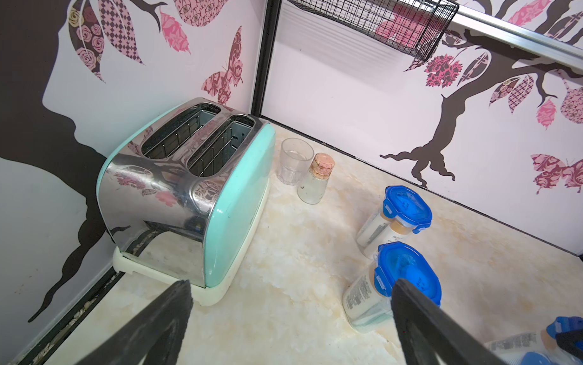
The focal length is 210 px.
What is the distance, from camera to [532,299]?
521 millimetres

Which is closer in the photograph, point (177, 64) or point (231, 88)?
point (177, 64)

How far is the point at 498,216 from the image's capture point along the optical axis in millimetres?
747

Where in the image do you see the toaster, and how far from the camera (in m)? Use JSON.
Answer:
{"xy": [153, 180], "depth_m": 0.240}

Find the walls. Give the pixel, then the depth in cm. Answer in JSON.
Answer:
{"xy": [344, 88], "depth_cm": 64.5}

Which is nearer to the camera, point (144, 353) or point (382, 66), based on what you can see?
point (144, 353)

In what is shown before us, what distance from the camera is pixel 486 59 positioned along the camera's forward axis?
20.69 inches

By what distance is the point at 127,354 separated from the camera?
62mm

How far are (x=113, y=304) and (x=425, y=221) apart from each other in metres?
0.50

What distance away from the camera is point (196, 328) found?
0.31 metres

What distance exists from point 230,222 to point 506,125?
0.78m

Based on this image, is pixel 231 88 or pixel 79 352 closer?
pixel 79 352

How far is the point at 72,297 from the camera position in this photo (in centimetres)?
32.8

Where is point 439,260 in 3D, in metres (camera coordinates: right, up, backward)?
(0.354, -0.173, -0.523)

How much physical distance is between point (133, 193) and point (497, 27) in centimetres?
74.9

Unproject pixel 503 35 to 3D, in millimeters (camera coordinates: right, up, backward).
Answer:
(468, 305, -461)

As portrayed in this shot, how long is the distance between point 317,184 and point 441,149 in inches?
18.33

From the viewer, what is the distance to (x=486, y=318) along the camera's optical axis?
0.45 m

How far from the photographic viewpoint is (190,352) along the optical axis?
0.965 ft
